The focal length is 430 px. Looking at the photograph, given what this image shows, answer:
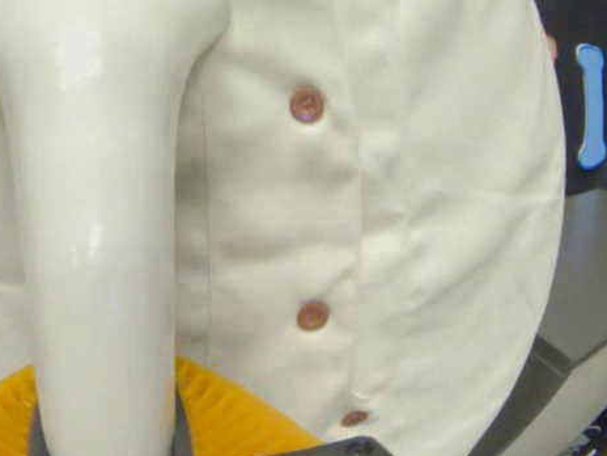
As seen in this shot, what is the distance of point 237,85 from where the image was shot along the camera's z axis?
16.4 cm

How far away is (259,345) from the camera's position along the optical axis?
0.190 metres

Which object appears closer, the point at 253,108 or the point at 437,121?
the point at 253,108

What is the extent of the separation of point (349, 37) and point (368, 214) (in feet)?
0.288

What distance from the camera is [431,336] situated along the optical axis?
215 millimetres

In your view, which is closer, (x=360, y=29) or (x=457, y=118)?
(x=360, y=29)

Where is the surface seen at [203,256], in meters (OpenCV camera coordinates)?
(-0.041, 0.014, 0.175)

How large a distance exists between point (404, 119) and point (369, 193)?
4.1 centimetres

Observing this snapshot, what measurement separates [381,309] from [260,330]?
0.059 meters

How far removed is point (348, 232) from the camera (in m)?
0.189

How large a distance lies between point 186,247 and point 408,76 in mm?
133

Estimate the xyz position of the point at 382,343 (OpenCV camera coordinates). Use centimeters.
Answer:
(4.4, 6.5, 20.7)

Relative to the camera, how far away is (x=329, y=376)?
199 millimetres

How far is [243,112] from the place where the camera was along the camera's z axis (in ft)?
0.549

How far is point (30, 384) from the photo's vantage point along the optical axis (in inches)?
3.92

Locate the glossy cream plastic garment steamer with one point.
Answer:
[96, 220]

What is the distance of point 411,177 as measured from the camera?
0.195 meters
